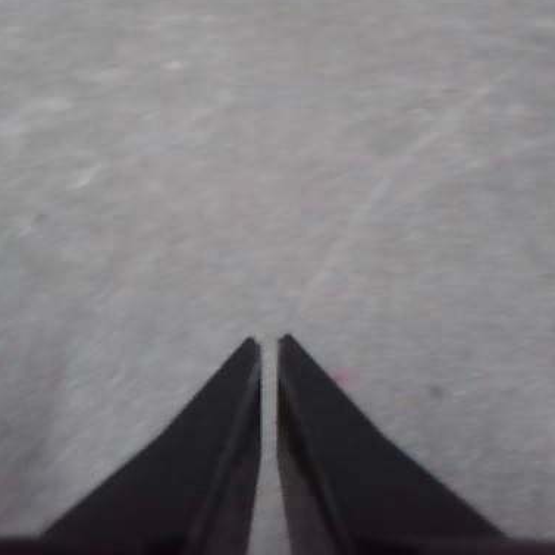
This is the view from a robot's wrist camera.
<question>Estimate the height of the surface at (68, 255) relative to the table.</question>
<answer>0.0 cm</answer>
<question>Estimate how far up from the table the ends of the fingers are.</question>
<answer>10.5 cm</answer>
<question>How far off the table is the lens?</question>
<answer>20.3 cm</answer>
